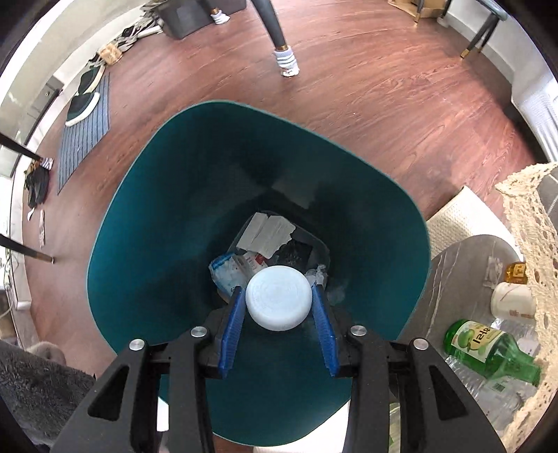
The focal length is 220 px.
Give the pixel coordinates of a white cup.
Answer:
(513,303)

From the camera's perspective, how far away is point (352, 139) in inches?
16.43

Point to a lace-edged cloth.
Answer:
(530,244)

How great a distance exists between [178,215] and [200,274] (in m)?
0.144

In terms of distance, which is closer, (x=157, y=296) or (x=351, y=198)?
(x=351, y=198)

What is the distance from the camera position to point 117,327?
14.1 cm

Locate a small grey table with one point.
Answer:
(464,265)

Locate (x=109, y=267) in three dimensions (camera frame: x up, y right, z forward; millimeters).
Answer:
(-30, -157, 152)

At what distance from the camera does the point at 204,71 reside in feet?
1.600

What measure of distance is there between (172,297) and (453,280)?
41.0 centimetres

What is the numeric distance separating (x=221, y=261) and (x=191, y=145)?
0.243 metres

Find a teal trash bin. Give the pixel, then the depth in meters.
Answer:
[146, 223], 0.184 meters

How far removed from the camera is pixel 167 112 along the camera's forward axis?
0.480m

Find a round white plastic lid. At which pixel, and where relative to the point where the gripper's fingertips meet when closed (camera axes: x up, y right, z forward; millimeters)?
(278, 302), offset (-2, -1, -11)

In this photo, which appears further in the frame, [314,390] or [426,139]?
[426,139]

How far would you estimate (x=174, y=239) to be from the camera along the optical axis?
0.252 m

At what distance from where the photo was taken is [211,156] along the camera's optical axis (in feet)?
0.654

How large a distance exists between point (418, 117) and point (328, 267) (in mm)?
458

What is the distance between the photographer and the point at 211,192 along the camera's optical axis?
261mm

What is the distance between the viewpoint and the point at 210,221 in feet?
1.021

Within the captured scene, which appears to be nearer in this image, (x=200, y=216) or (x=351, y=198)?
(x=351, y=198)

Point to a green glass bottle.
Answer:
[488, 345]

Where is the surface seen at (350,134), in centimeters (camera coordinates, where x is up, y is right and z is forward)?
(22.2, 16.0, 41.9)
